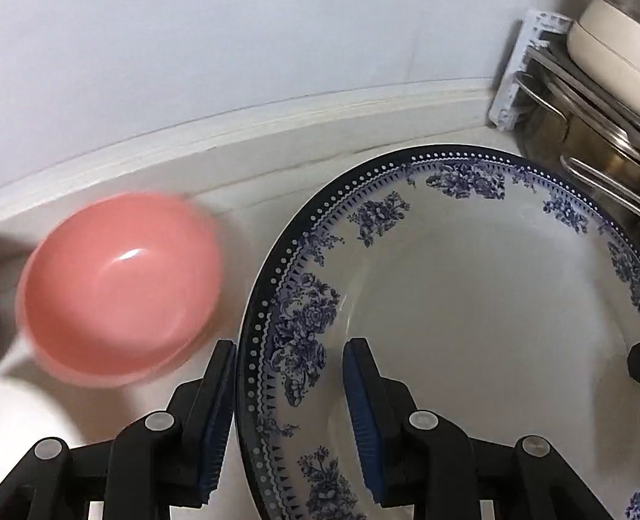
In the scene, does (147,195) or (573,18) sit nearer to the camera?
(147,195)

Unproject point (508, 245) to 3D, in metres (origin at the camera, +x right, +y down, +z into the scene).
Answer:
(0.082, -0.006, 0.152)

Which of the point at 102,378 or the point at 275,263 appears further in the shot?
the point at 102,378

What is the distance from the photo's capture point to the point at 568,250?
0.506ft

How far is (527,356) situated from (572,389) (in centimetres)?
2.7

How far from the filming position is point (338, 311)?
0.409 feet

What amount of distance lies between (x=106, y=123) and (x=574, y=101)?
1.321ft

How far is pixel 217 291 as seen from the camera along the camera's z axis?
18.7 centimetres

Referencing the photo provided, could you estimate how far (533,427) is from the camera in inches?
4.55

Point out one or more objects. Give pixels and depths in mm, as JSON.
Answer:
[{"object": "plate", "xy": [469, 328], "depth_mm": 132}, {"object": "pink bowl", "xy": [122, 284], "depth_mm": 221}]

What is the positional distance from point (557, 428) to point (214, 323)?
19.8 cm

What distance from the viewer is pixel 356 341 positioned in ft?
0.355

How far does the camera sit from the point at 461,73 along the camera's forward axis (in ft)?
1.144

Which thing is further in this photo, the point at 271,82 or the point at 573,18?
the point at 573,18

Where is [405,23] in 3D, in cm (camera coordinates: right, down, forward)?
(7.6, -19.8, 27.1)

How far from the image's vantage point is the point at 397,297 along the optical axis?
0.133 m

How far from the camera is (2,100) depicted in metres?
0.160

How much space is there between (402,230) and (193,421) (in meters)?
0.101
